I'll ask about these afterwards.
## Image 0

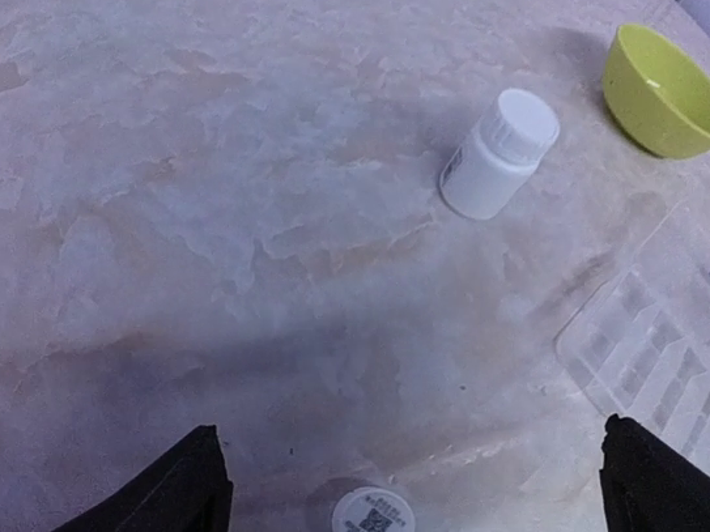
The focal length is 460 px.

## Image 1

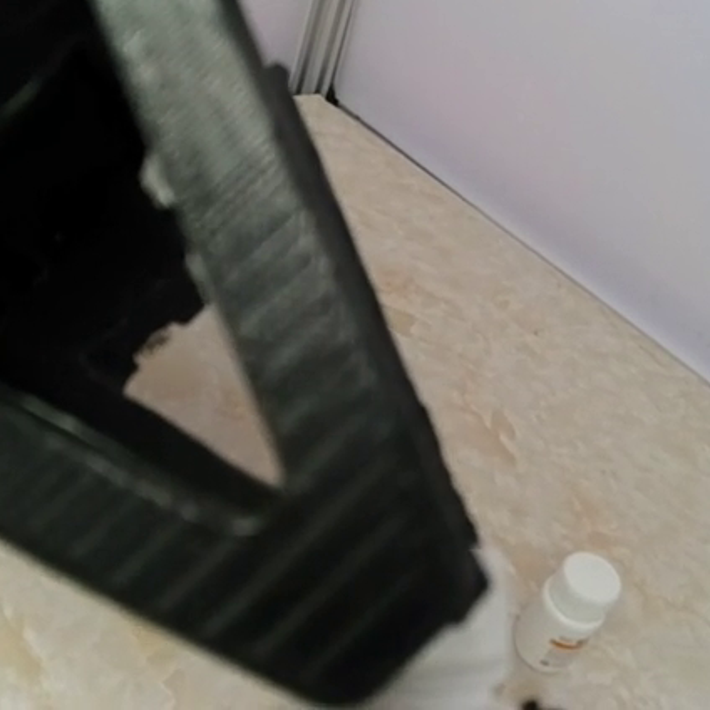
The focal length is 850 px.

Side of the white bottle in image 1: right.
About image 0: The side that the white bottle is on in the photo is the right.
